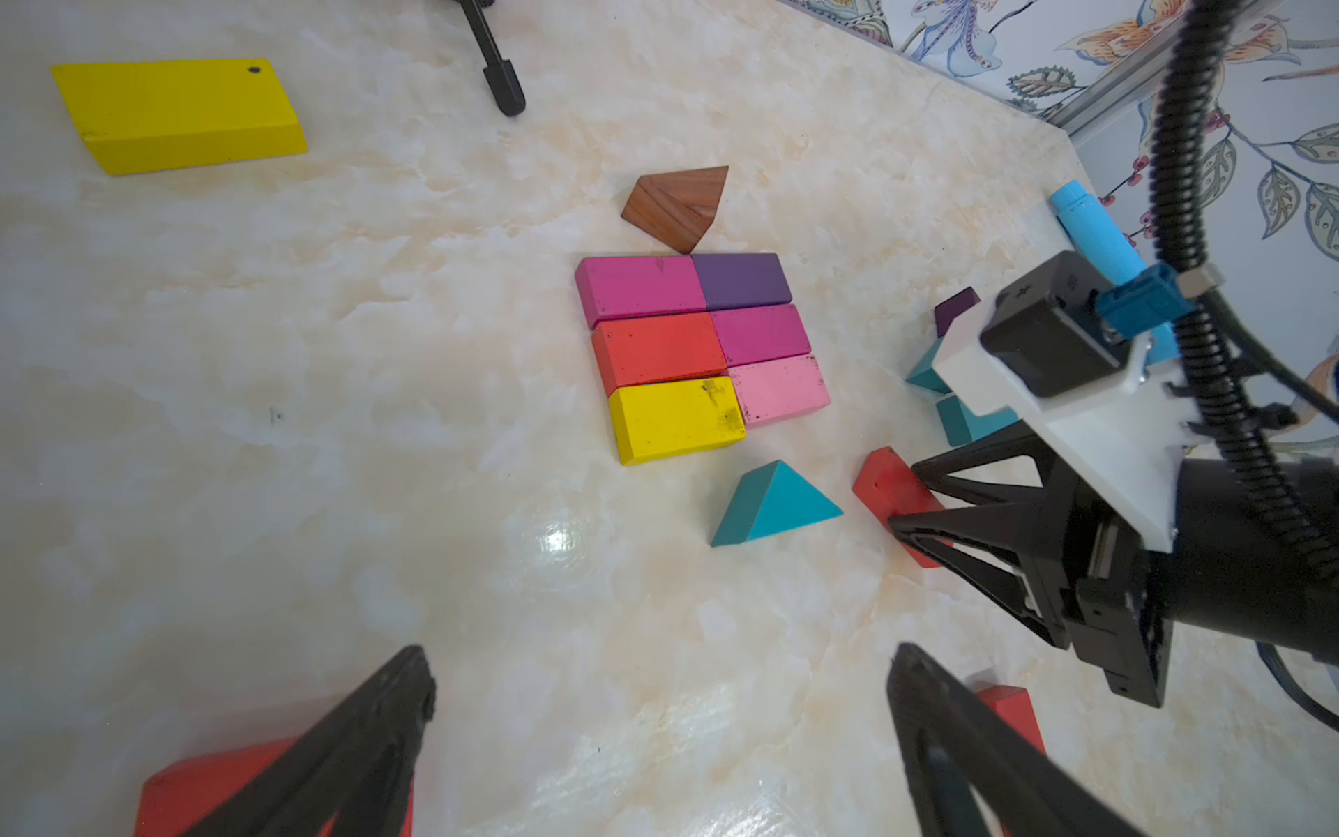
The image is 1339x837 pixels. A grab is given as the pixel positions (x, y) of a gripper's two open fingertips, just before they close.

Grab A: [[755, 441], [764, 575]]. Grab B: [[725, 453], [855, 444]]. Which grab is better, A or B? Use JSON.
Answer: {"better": "A", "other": "slips"}

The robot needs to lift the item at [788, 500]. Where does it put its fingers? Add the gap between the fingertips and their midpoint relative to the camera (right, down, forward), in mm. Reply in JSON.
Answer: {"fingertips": [[746, 448], [771, 561]], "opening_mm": 50, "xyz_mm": [45, 42, 222]}

